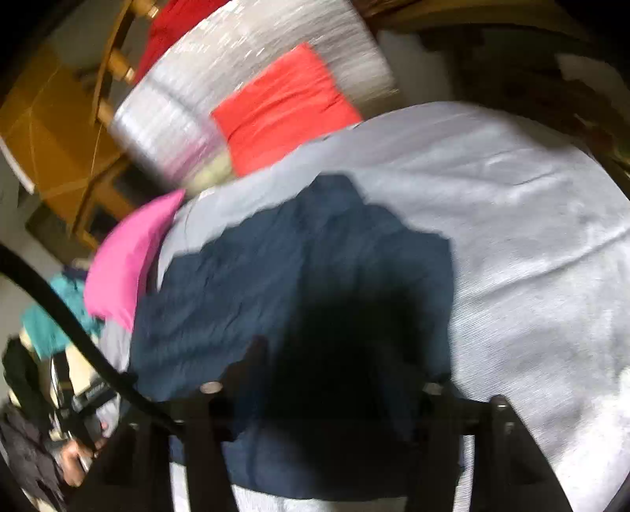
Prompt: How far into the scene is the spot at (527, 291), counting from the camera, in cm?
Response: 14.0 centimetres

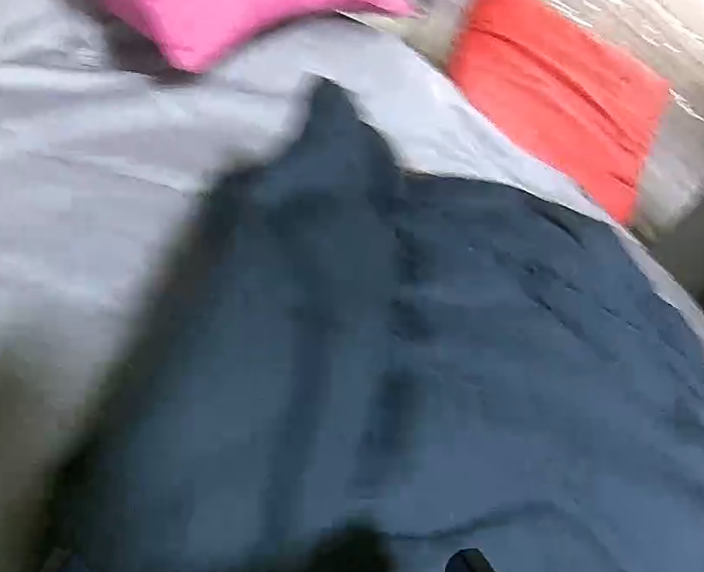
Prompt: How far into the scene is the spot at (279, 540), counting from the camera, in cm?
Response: 12.9 centimetres

